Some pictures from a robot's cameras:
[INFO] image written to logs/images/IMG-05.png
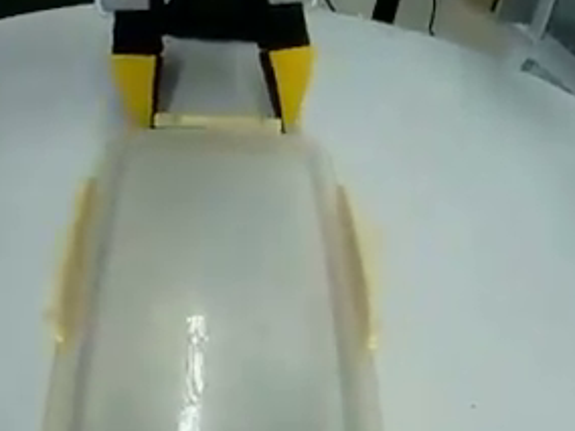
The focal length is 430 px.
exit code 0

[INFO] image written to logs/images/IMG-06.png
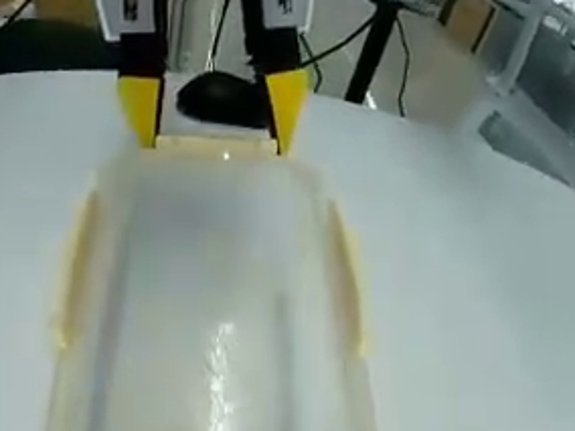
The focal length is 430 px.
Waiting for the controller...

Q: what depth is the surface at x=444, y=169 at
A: About 45.5 centimetres.
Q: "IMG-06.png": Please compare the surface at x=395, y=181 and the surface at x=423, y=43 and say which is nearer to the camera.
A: The surface at x=395, y=181.
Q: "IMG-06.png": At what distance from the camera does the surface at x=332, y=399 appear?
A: About 21.3 centimetres.
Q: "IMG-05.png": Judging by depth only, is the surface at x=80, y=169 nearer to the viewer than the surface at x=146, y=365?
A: No.
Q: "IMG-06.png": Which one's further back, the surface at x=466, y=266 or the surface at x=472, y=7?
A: The surface at x=472, y=7.
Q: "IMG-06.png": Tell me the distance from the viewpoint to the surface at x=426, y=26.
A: About 383.5 centimetres.
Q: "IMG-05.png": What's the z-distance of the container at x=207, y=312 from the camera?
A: About 14.9 centimetres.
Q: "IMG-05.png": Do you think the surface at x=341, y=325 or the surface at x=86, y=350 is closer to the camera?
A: The surface at x=86, y=350.
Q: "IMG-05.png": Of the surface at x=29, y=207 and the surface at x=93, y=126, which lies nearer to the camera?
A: The surface at x=29, y=207.
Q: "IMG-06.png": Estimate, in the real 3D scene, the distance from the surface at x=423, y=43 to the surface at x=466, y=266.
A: About 348.9 centimetres.
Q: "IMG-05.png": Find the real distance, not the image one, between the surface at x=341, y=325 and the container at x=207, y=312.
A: About 5.0 centimetres.
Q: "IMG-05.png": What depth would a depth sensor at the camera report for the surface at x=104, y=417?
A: About 11.7 centimetres.
